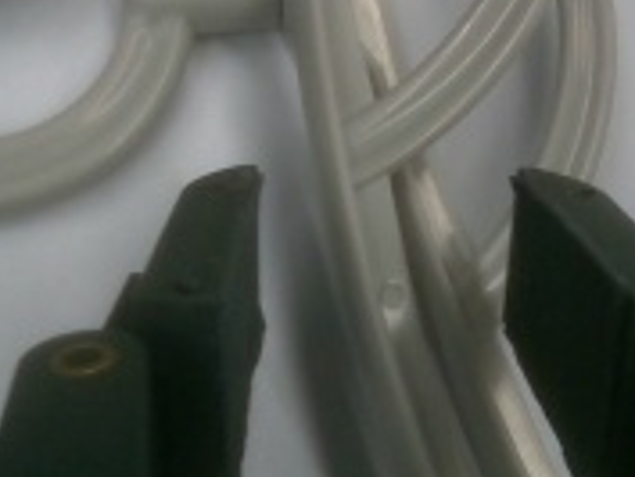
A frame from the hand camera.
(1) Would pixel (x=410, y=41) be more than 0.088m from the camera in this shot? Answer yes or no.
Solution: yes
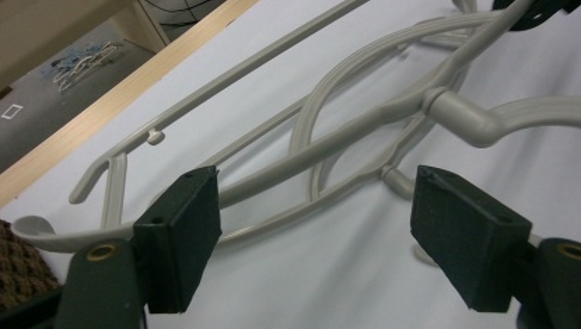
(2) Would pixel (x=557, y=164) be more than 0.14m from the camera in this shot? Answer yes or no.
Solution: yes
